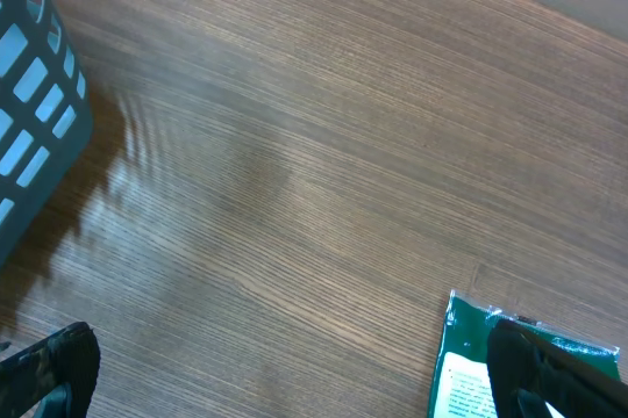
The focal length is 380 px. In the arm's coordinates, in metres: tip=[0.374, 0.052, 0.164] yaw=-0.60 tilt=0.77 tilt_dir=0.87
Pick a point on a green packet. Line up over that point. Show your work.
Green packet: pixel (461, 398)
Where the gripper would land: (268, 333)
Error right in the image ≈ 0.134 m
Error up in the image ≈ -0.043 m
Image right, in the arm's axes = (cos(yaw), sin(yaw)) = (cos(-0.60), sin(-0.60)) = (0.825, -0.565)
Image up, in the arm's axes = (-sin(yaw), cos(yaw)) = (0.565, 0.825)
Move = error right × image right + error up × image up = 0.134 × (0.825, -0.565) + (-0.043) × (0.565, 0.825) = (0.086, -0.111) m
Goal = tip + move = (0.374, 0.052) + (0.086, -0.111) = (0.460, -0.059) m
Length of the move = √(0.086² + (-0.111)²) = 0.140 m
Lined up to begin with (within 0.02 m)? 0.140 ≥ 0.02, so no
